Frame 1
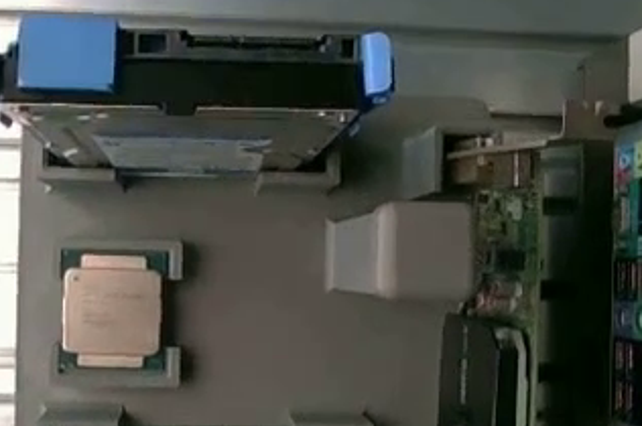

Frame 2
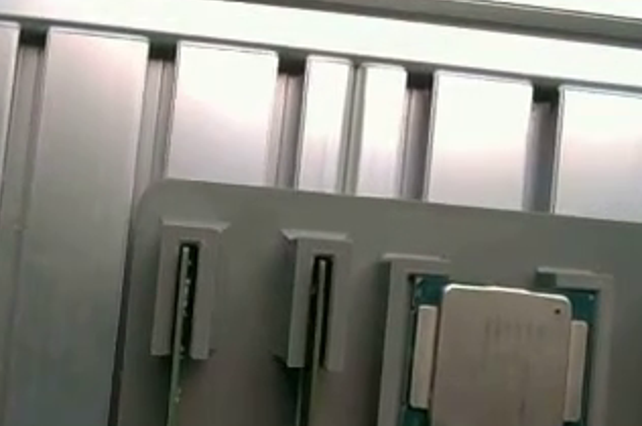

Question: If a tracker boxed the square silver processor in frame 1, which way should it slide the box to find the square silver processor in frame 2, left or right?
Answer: right

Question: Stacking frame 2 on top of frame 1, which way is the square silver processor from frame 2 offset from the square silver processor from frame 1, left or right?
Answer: right

